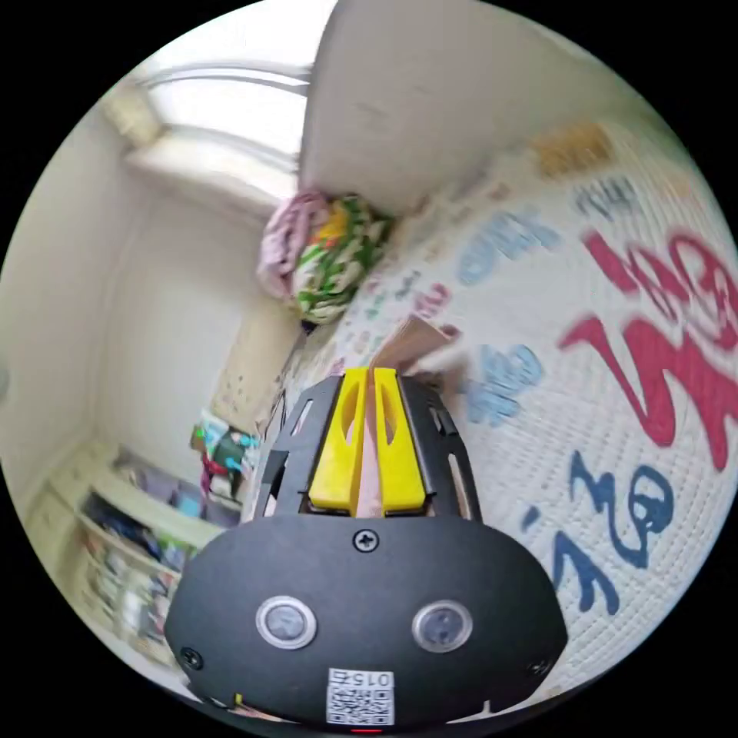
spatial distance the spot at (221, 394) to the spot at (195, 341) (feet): 3.0
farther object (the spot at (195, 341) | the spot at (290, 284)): spot at (195, 341)
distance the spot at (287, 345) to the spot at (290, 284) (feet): 5.4
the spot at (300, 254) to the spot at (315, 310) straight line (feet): 1.5
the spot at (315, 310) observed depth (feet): 4.6
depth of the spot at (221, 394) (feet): 9.7
